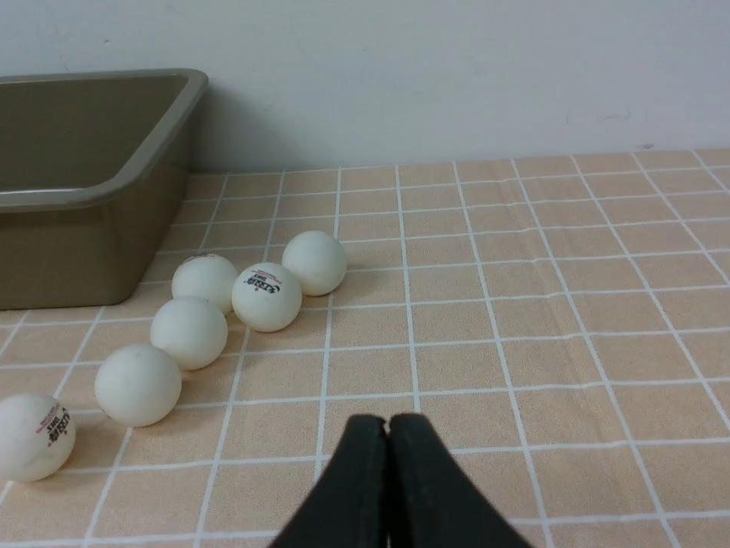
**Question:** Which one's nearer, pixel column 700, row 224 or pixel column 125, row 524?
**Answer:** pixel column 125, row 524

**Question:** Point to the box, then give the depth in inches.
**Answer:** column 16, row 199, 14in

